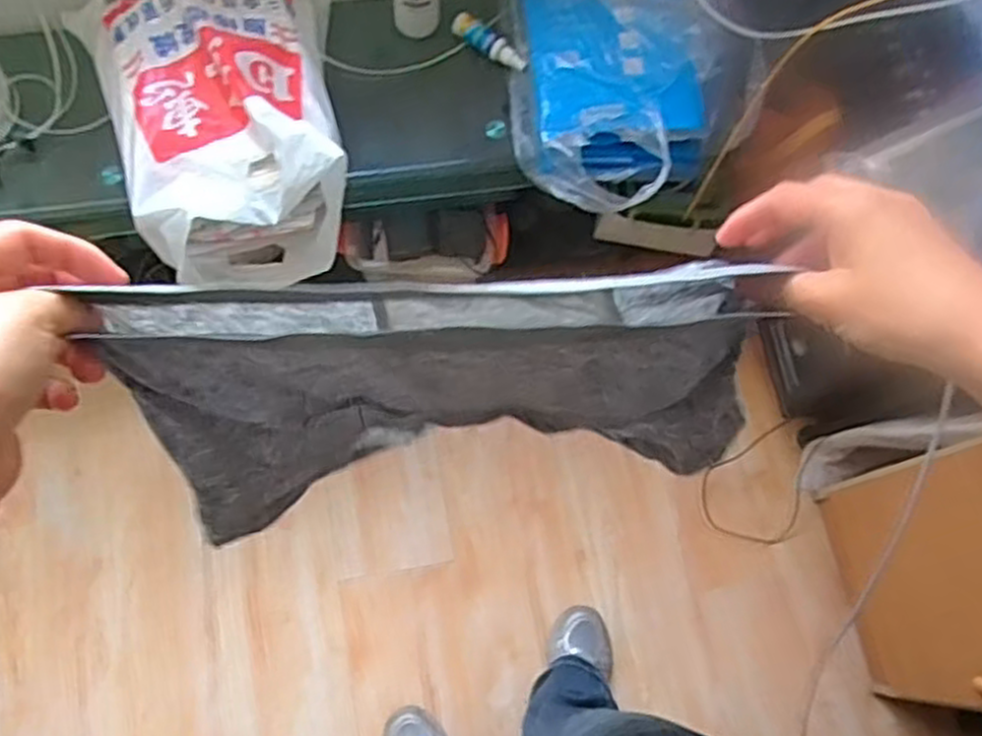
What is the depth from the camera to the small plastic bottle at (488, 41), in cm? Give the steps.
Edges: (453, 18), (526, 67)
Physical size parallel to the image plane ≈ 11.9 cm
Size in pixels = √((526 - 453)² + (67 - 18)²) = 88 px
Focal length ≈ 760 px
Depth = focal length · physical size / size in pixels = 760 · 11.9 / 88 = 102.8 cm
